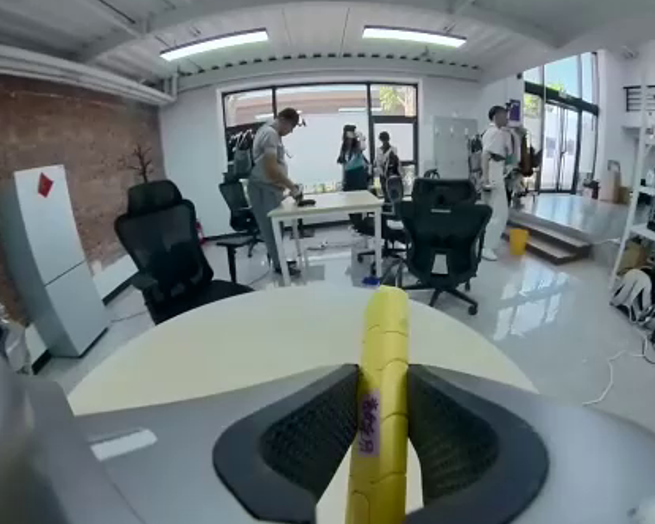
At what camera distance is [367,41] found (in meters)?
2.67

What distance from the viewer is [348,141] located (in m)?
3.20

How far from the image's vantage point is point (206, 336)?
59.0 cm

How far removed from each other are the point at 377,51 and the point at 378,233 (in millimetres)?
3219

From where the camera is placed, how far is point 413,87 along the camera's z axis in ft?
11.96

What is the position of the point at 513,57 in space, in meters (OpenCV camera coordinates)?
(2.655, -3.172, 2.187)

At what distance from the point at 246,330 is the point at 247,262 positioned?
2.92 meters

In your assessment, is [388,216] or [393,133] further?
[393,133]

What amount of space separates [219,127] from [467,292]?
14.771 ft

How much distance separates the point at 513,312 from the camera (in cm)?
148.9

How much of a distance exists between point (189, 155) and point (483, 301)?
4.91m

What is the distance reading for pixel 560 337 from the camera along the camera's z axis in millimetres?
1136

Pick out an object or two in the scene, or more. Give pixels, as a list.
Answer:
- yellow utility knife (382, 451)

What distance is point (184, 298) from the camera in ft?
4.94

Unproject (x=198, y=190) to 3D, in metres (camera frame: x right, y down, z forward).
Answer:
(-2.384, -1.249, 4.164)

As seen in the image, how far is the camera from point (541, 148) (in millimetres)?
3689

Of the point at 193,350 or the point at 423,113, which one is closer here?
the point at 193,350

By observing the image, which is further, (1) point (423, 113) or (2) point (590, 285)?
(1) point (423, 113)
